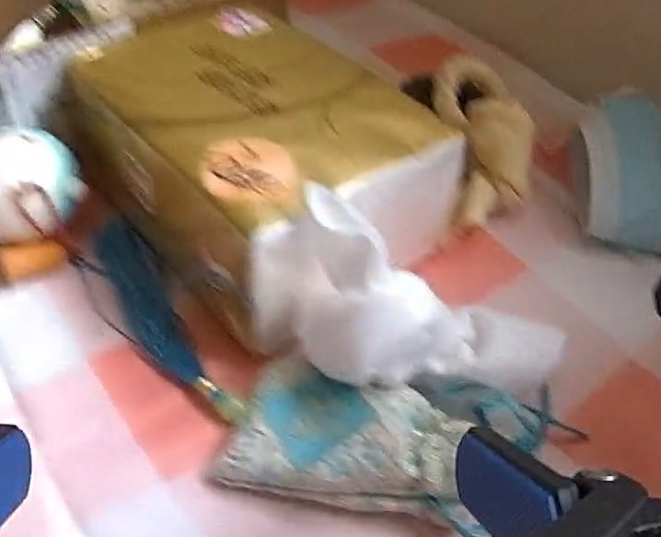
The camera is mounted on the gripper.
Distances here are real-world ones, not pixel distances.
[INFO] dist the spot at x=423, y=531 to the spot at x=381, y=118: 13.8 cm
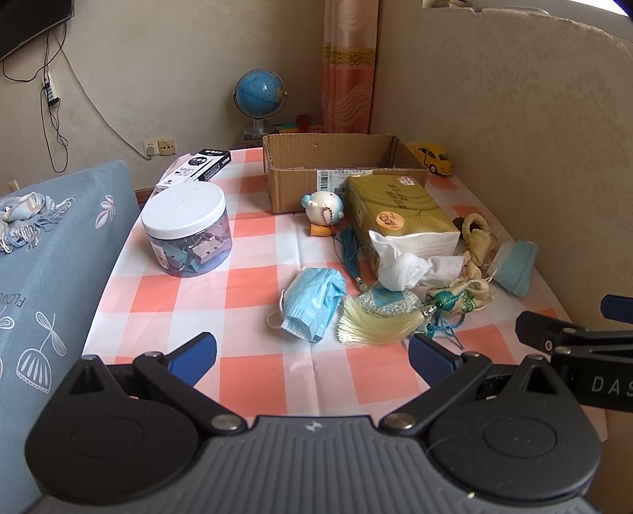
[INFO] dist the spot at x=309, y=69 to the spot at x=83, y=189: 104.9 cm
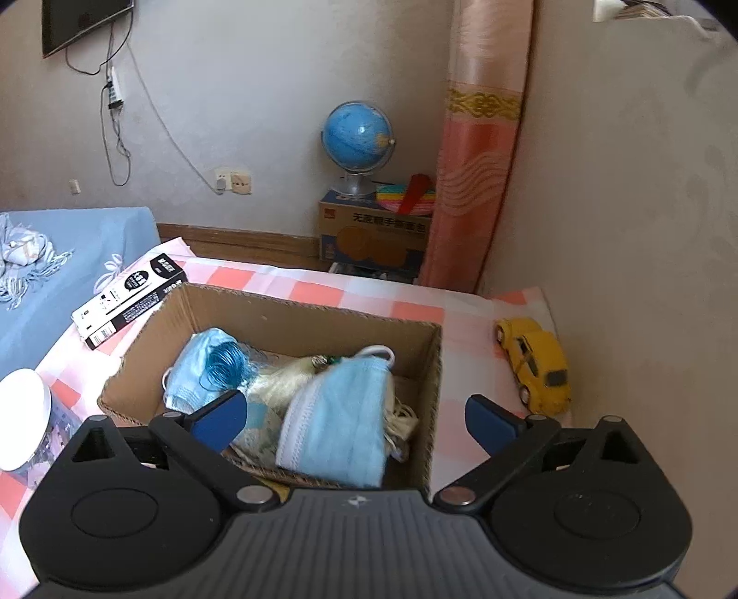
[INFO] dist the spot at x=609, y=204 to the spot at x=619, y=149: 5.8 cm
